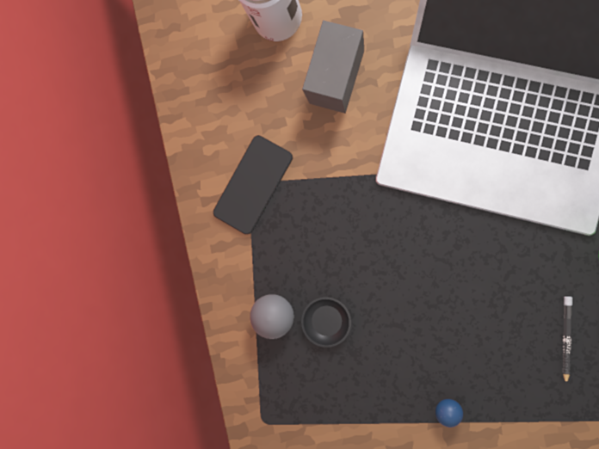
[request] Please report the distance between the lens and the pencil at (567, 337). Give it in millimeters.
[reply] 806
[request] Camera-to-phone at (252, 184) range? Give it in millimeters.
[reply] 878
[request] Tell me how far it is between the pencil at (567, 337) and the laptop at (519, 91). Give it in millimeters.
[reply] 368
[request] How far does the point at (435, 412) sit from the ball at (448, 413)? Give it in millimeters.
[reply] 23
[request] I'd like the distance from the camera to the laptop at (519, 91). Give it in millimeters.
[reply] 820
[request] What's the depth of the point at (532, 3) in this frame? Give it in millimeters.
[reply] 719
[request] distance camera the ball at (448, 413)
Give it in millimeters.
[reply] 799
